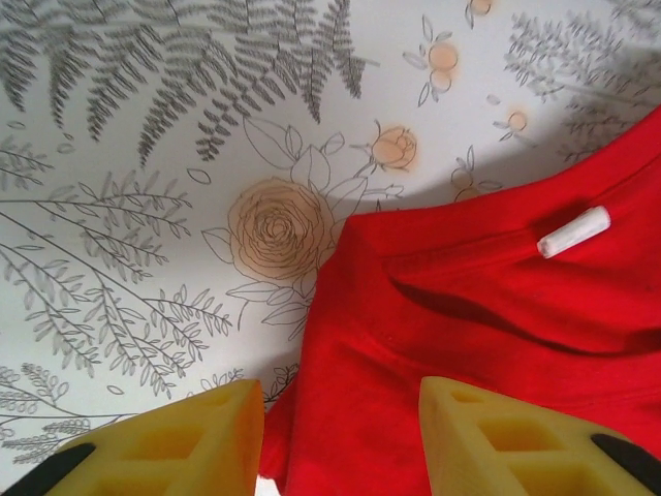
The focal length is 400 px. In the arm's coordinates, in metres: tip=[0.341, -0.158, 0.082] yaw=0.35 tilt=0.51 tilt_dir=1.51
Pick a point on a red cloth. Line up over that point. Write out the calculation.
Red cloth: at (446, 289)
Spot straight below the gripper: (310, 349)
Error right in the image ≈ 0.051 m
Error up in the image ≈ 0.020 m
Image right, in the arm's axes = (cos(yaw), sin(yaw)) = (cos(0.35), sin(0.35)) = (0.939, 0.343)
Image up, in the arm's axes = (-sin(yaw), cos(yaw)) = (-0.343, 0.939)
Move = error right * image right + error up * image up = 0.051 * (0.939, 0.343) + 0.020 * (-0.343, 0.939) = (0.041, 0.036) m
Target = tip + move = (0.341, -0.158) + (0.041, 0.036) = (0.382, -0.122) m
Length of the move = sqrt(0.041^2 + 0.036^2) = 0.055 m
Lined up before the move (within 0.02 m)? 0.055 >= 0.02, so no
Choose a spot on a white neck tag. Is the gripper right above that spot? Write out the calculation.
White neck tag: at (591, 222)
Spot straight below the gripper: (310, 349)
Error right in the image ≈ 0.101 m
Error up in the image ≈ 0.044 m
Image right, in the arm's axes = (cos(yaw), sin(yaw)) = (cos(0.35), sin(0.35)) = (0.939, 0.343)
Image up, in the arm's axes = (-sin(yaw), cos(yaw)) = (-0.343, 0.939)
Move = error right * image right + error up * image up = 0.101 * (0.939, 0.343) + 0.044 * (-0.343, 0.939) = (0.080, 0.076) m
Target = tip + move = (0.341, -0.158) + (0.080, 0.076) = (0.421, -0.082) m
Length of the move = sqrt(0.080^2 + 0.076^2) = 0.110 m
Lined up (within 0.02 m)? 0.110 >= 0.02, so no
